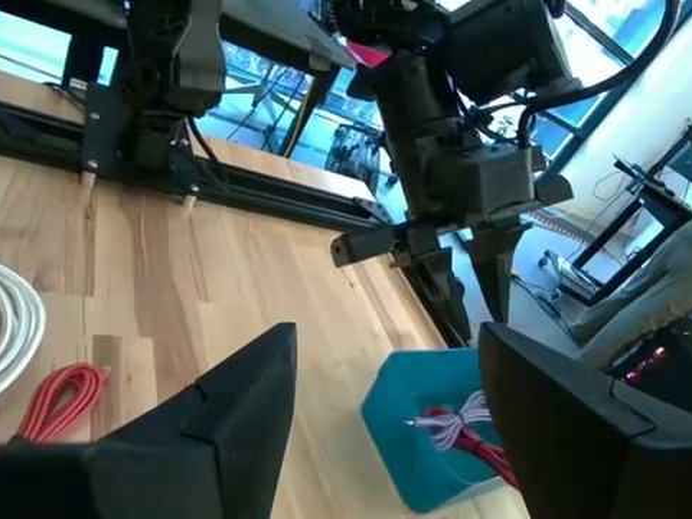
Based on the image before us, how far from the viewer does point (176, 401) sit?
0.224ft

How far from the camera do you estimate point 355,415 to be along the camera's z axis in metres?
0.429

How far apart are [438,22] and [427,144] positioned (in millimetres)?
79

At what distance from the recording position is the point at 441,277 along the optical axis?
32.7cm

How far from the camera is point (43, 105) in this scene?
1.812 feet

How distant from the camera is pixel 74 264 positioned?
40.1cm

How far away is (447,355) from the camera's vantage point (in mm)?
464

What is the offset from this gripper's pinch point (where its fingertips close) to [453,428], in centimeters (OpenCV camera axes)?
(7.7, 12.1, 27.5)

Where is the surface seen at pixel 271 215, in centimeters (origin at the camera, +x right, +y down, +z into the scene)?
(-9.9, -5.9, 62.5)

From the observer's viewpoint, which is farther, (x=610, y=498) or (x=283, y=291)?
(x=283, y=291)

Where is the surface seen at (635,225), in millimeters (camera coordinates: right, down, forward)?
(2349, -275, 3740)

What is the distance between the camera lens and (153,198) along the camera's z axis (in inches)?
20.72

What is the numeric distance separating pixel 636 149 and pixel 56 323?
5.582 meters

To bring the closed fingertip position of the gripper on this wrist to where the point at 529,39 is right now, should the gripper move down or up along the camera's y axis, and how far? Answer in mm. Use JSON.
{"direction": "up", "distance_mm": 152}

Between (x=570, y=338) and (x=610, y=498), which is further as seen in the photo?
(x=570, y=338)

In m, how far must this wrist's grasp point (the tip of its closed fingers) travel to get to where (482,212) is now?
0.205

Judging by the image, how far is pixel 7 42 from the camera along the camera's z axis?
1.870m

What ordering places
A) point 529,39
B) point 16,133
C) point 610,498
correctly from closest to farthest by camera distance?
point 610,498 → point 529,39 → point 16,133

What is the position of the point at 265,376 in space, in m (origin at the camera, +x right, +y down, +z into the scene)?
(-0.013, 0.020, 0.079)

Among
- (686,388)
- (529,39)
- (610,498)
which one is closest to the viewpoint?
(610,498)

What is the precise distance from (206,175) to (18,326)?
30.2 cm

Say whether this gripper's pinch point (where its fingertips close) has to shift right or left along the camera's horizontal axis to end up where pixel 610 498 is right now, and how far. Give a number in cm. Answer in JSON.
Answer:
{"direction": "right", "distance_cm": 2.4}

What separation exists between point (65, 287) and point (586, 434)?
40.9 cm

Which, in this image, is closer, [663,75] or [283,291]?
[283,291]

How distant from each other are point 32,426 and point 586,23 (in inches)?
207.69

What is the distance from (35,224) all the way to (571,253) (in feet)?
14.540

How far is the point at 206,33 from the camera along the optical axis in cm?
44.8
